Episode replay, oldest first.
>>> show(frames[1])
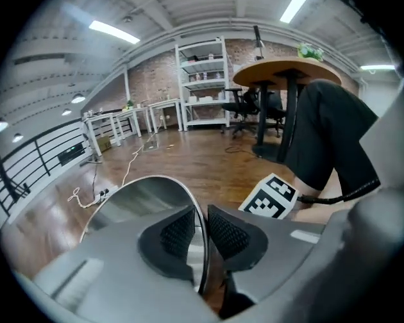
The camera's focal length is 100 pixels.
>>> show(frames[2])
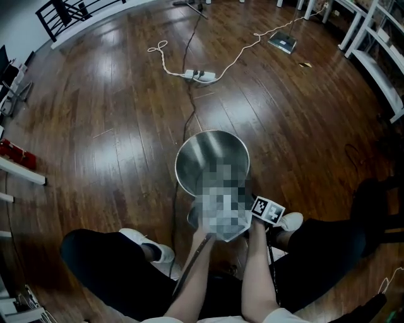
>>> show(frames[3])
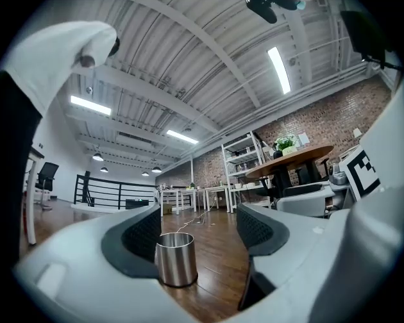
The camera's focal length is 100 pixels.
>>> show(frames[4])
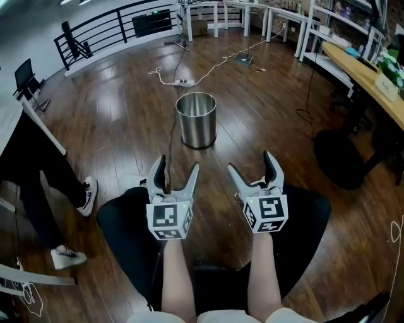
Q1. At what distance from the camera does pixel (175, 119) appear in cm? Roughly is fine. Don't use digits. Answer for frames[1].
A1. Two hundred sixty-nine centimetres.

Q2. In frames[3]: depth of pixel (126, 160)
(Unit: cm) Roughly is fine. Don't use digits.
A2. Five hundred thirty-three centimetres.

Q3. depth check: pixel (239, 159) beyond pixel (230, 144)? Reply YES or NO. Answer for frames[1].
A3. NO.

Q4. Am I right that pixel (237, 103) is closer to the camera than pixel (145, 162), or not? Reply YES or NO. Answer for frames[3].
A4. YES.

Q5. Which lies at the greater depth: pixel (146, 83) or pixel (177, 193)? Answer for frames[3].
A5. Pixel (177, 193).

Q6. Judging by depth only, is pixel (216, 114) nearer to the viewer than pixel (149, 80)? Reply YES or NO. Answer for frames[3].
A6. NO.

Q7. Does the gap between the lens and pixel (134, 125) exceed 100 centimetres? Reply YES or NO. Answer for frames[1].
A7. YES.

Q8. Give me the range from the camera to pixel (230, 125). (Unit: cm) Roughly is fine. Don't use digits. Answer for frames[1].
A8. Two hundred thirty-one centimetres.

